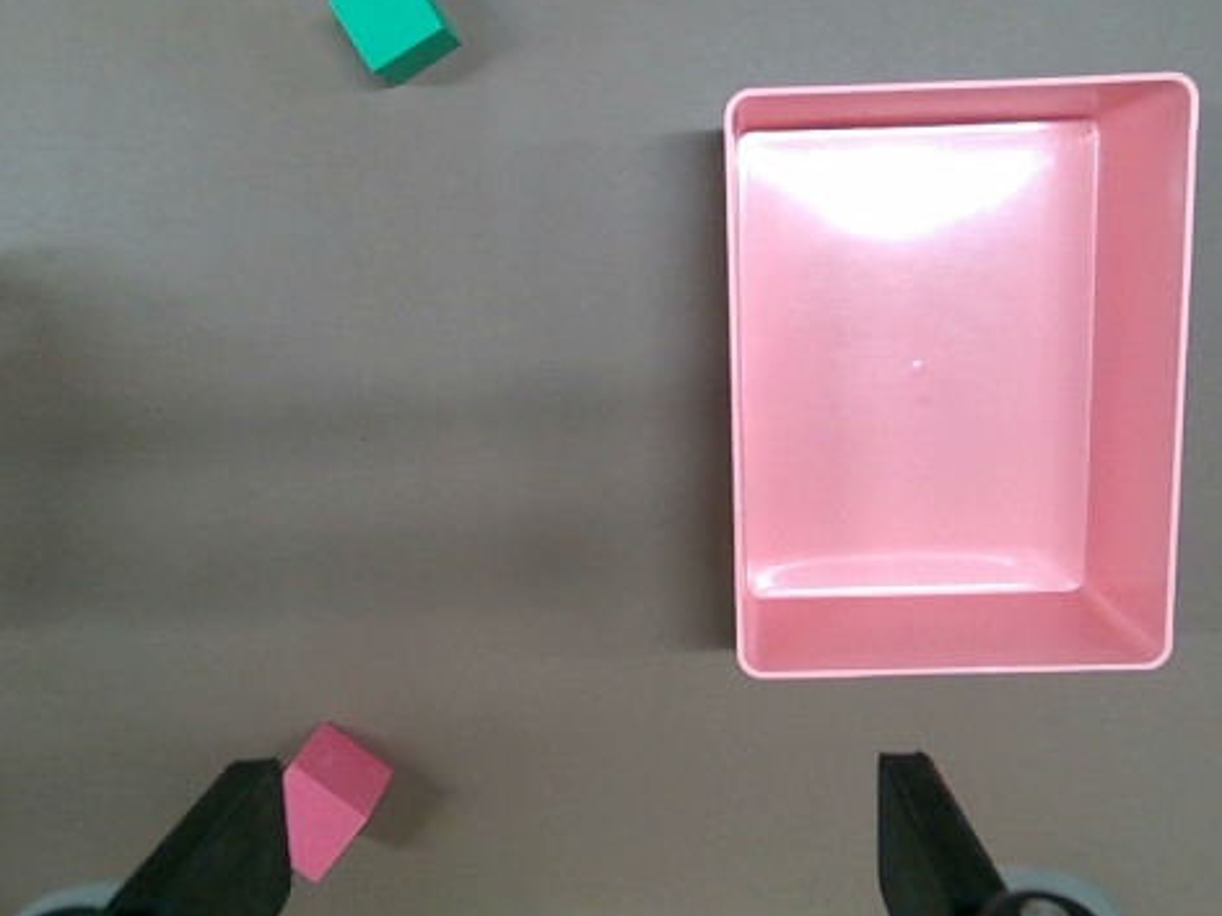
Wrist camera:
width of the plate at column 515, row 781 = Not found
